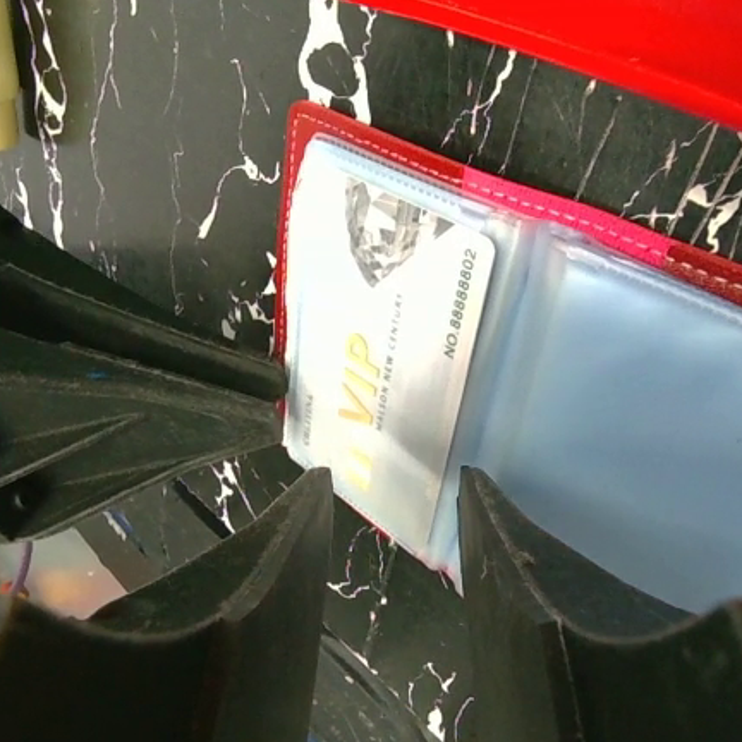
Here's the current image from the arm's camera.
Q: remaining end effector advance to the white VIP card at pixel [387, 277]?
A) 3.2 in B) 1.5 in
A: B) 1.5 in
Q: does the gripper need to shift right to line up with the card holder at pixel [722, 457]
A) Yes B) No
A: A) Yes
